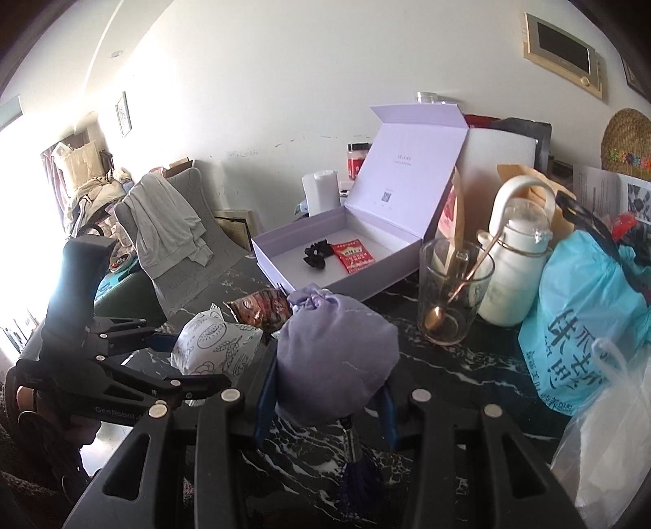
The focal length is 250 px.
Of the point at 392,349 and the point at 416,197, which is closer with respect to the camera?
the point at 392,349

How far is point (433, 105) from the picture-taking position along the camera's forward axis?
32.4 centimetres

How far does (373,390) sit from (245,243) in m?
1.208

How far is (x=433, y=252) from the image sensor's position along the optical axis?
28.8 cm

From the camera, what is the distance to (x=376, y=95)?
0.540m

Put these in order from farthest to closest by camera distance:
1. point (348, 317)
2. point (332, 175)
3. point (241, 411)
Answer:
point (332, 175)
point (348, 317)
point (241, 411)

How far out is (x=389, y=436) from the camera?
7.3cm

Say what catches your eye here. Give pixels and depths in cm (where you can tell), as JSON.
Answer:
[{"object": "white bottle", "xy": [517, 265], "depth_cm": 22.3}, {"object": "spoon", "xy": [435, 317], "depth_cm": 26.6}, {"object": "blue plastic bag", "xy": [582, 318]}, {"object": "grey chair", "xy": [179, 261], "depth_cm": 93.6}, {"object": "lilac drawstring pouch", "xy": [338, 354], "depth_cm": 9.1}]

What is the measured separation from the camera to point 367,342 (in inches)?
3.65

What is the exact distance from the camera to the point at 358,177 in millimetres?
521

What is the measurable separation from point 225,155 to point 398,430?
118.4 centimetres

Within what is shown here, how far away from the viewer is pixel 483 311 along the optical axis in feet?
0.942

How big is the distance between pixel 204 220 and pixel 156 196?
0.265 meters

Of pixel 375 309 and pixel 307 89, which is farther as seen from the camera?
pixel 307 89

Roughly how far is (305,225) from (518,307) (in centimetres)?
42.1

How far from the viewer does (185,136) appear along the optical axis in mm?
1026

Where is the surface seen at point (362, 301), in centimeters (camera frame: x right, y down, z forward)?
(5.8, 3.0, 37.4)

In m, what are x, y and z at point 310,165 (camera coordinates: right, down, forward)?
(-0.047, -0.399, 0.791)
